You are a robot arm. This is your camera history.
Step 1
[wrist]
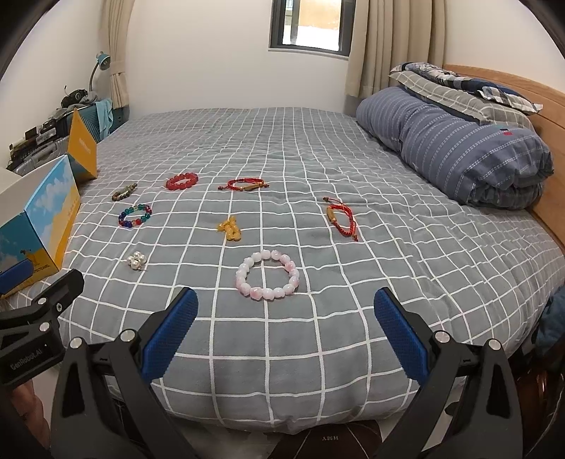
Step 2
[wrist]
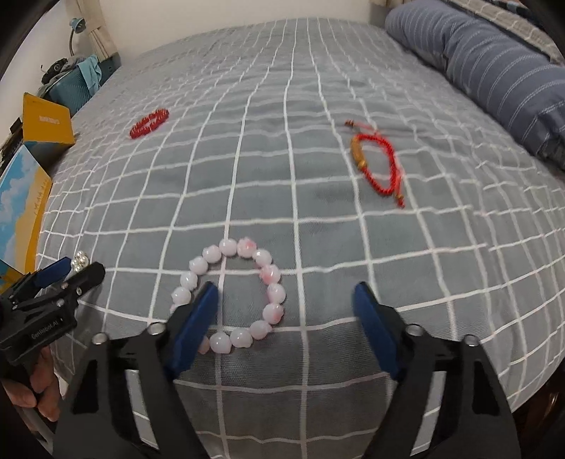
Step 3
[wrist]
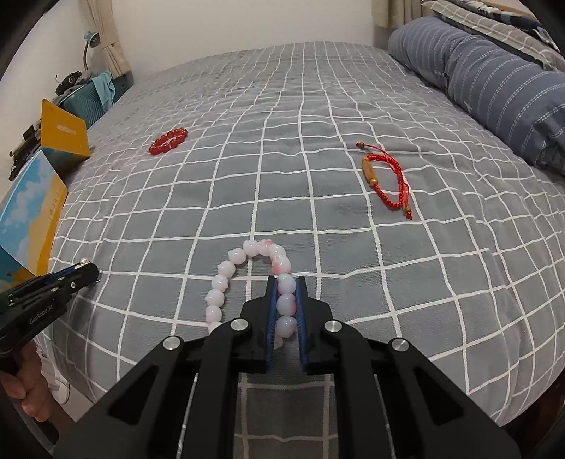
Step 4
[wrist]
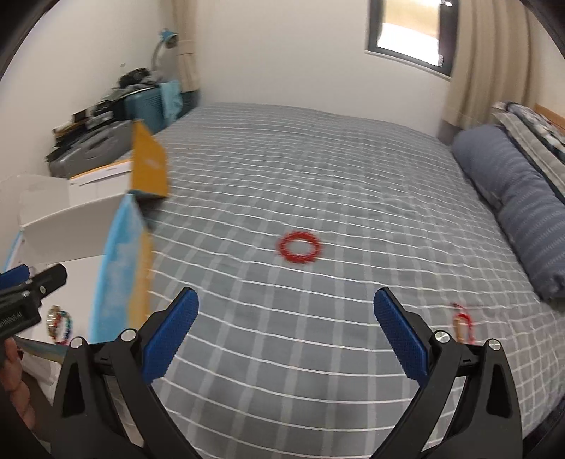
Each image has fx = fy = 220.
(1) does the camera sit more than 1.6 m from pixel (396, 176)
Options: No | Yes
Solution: No
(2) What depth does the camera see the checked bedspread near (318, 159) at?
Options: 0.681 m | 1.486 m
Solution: 0.681 m
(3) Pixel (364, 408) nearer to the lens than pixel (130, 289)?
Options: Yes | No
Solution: Yes
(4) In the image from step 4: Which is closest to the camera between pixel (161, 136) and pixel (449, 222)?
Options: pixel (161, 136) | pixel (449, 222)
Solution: pixel (449, 222)
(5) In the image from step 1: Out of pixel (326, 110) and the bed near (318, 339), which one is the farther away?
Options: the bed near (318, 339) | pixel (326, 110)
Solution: pixel (326, 110)
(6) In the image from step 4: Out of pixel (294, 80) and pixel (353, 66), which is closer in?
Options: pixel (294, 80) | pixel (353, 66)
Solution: pixel (353, 66)
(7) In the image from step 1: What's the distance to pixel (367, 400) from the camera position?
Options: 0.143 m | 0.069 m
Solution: 0.143 m
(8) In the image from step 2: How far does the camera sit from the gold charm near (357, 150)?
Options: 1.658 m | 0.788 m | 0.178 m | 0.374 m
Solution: 0.178 m
